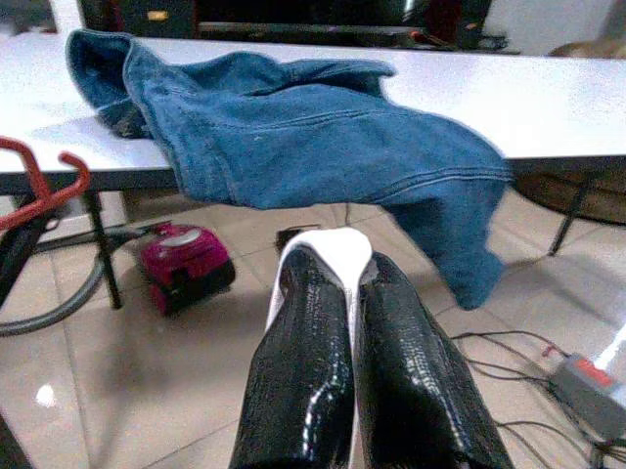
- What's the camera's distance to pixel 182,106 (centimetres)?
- approximately 29.7 centimetres
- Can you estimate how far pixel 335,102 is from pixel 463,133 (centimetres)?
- approximately 11.5 centimetres
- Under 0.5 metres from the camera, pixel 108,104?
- yes
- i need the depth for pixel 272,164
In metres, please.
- approximately 0.290 metres
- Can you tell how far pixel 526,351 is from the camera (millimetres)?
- approximately 986 millimetres
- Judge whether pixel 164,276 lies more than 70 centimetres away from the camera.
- yes
